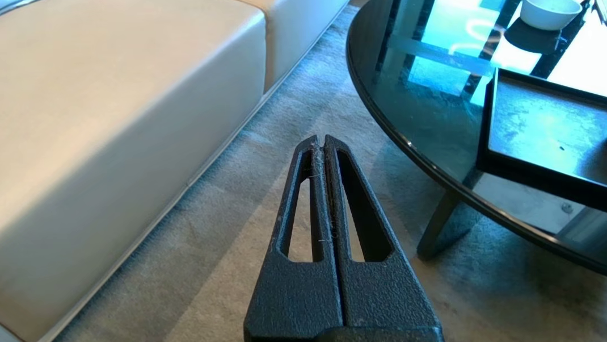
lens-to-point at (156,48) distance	68.5 cm
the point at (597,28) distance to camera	85.3 cm
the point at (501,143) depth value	54.7 cm
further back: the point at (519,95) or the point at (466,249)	The point at (466,249)
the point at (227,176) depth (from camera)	103.2 cm
